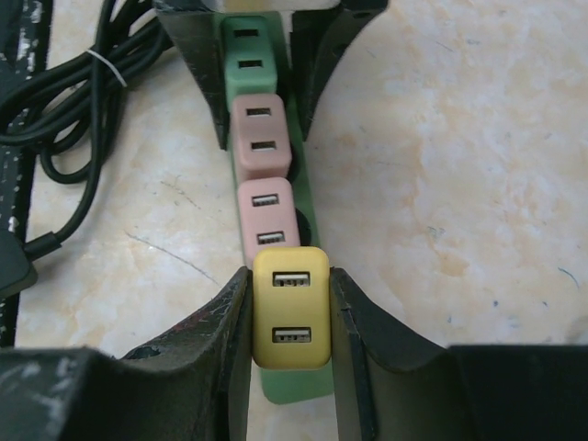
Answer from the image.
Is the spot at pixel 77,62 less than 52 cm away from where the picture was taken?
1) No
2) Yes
2)
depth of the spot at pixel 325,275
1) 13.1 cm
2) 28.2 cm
1)
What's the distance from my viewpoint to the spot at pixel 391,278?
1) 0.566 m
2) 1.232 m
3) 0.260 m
3)
